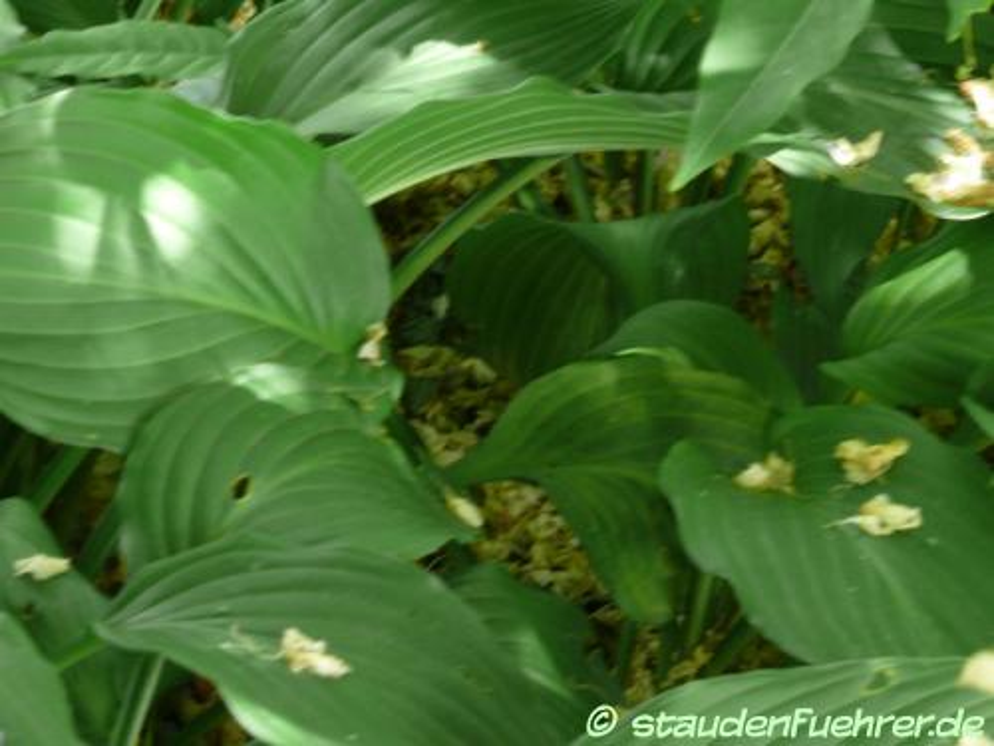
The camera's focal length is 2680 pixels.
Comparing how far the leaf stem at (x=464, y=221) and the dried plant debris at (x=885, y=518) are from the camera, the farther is the leaf stem.
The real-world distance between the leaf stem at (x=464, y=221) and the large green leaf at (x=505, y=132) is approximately 0.16 m.
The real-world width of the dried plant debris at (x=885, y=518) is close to 0.02 m.
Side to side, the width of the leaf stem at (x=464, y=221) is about 0.01 m.
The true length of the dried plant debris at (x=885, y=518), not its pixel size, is 0.04 m.
